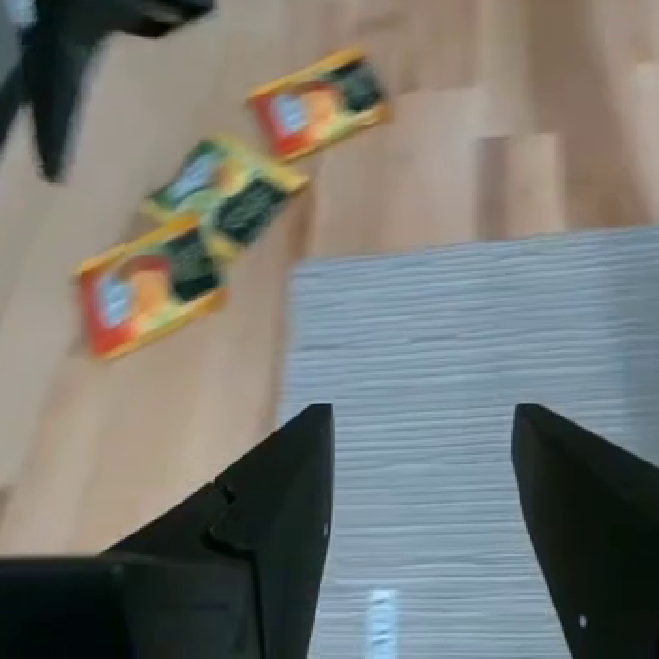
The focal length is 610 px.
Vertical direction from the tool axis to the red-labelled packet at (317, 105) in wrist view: up
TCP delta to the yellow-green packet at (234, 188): left 9.3 centimetres, up 0.6 centimetres, forward 25.9 centimetres
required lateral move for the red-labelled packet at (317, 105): left
